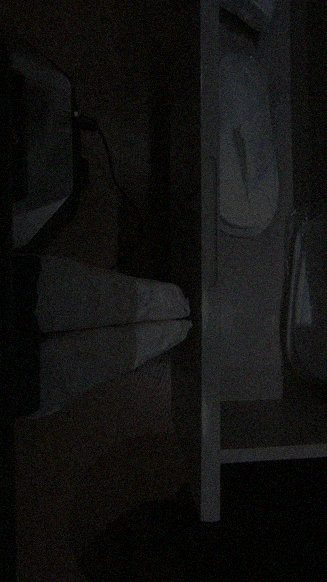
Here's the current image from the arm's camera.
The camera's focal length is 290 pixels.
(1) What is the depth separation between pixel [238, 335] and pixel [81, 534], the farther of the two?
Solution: by 336 mm
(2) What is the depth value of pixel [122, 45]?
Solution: Close to 856 mm.
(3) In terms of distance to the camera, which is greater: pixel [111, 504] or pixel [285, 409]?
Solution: Pixel [111, 504] is further.
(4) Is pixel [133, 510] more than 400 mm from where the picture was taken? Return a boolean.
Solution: true
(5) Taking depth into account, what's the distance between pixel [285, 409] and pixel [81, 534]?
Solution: I'd say 754 mm.
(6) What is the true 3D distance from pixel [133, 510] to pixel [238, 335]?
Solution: I get 691 mm.
